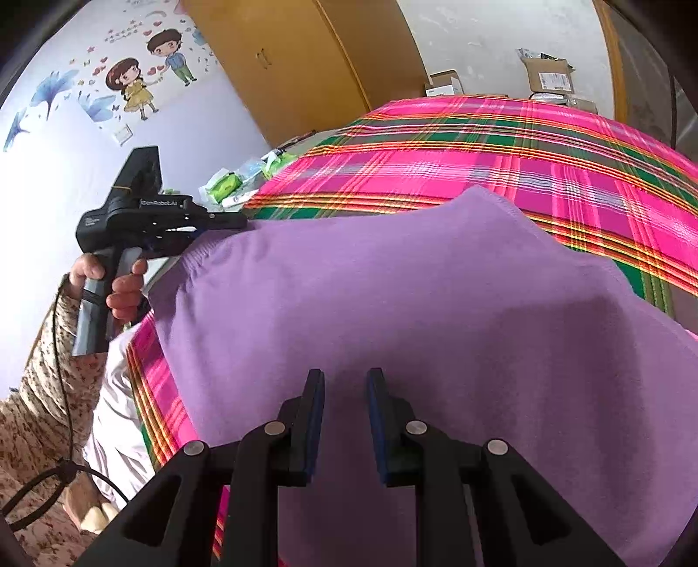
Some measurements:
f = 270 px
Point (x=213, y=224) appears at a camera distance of 23.7 centimetres.
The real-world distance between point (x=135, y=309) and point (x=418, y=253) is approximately 26.3 centimetres.
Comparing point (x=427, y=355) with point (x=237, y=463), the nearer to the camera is point (x=237, y=463).
